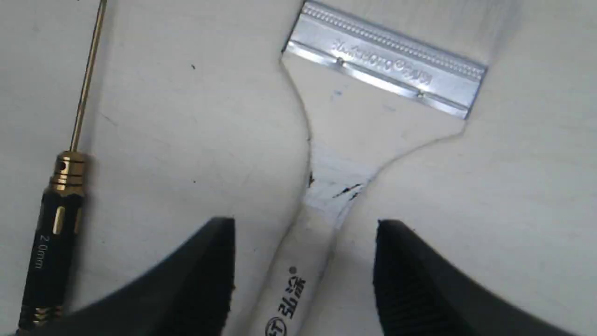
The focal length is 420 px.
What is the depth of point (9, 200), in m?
0.20
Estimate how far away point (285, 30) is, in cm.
20.5
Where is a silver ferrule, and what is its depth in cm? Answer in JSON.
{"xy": [387, 70], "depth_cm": 20.1}
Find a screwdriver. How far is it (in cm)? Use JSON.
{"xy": [56, 224], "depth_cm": 18.8}
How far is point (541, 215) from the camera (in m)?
0.20
